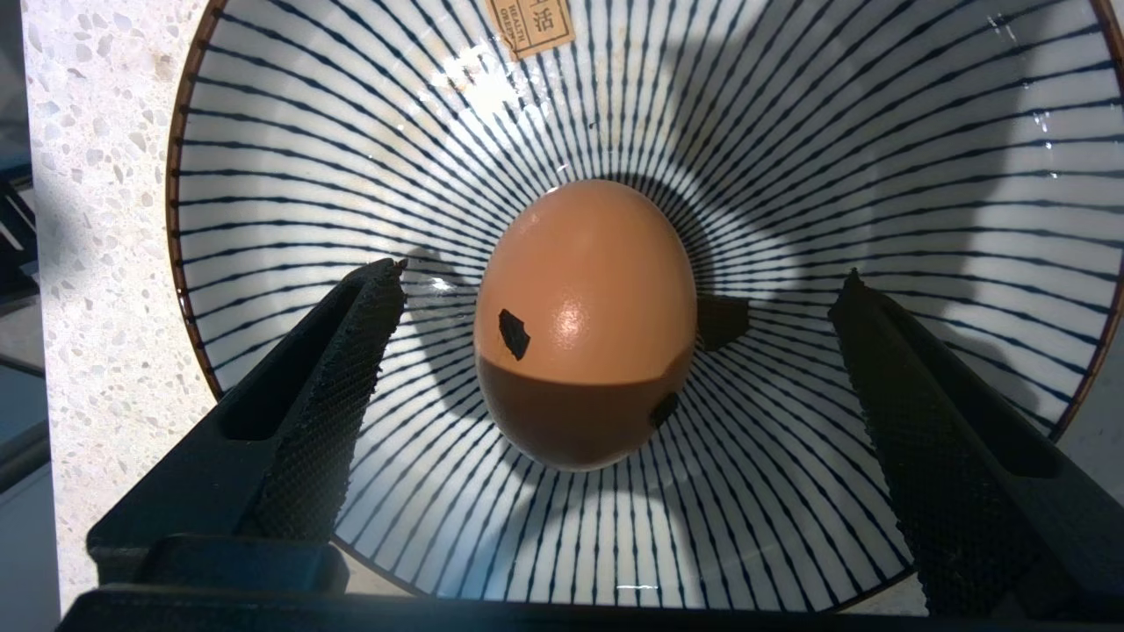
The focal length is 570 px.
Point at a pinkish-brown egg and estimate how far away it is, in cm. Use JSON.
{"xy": [587, 326], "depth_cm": 8.9}
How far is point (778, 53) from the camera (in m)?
0.108
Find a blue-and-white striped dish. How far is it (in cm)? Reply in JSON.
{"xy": [789, 115], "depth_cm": 11.3}
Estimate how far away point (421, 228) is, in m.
0.128
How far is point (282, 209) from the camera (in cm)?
12.0
